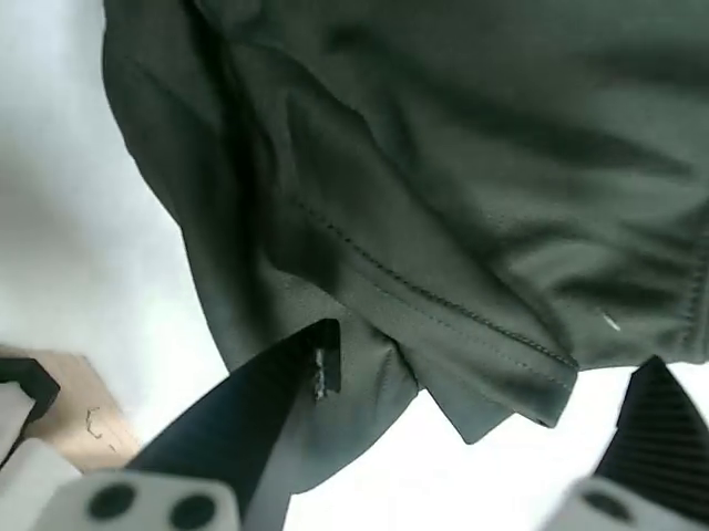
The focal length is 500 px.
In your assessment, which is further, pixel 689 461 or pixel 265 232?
pixel 265 232

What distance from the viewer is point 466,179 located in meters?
0.141

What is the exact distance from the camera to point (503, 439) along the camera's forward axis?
0.188 meters

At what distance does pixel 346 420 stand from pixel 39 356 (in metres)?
0.099

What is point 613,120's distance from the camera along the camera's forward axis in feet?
0.448

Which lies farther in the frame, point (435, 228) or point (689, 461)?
point (435, 228)

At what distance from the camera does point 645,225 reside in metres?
0.148

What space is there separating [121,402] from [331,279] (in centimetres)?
8.7

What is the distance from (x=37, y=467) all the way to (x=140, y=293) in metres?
0.074

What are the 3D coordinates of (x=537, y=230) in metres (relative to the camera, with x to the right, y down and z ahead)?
(0.055, -0.008, 0.147)

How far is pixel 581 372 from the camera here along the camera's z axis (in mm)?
179

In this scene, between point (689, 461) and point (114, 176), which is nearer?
point (689, 461)

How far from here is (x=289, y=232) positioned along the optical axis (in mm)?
136

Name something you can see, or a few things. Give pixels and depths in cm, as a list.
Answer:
- black shirt [465,144]: 13.8 cm

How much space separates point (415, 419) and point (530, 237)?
78mm

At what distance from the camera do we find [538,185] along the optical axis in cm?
14.2

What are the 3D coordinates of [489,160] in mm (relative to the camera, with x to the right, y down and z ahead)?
(39, -27, 139)

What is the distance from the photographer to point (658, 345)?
15.6 centimetres
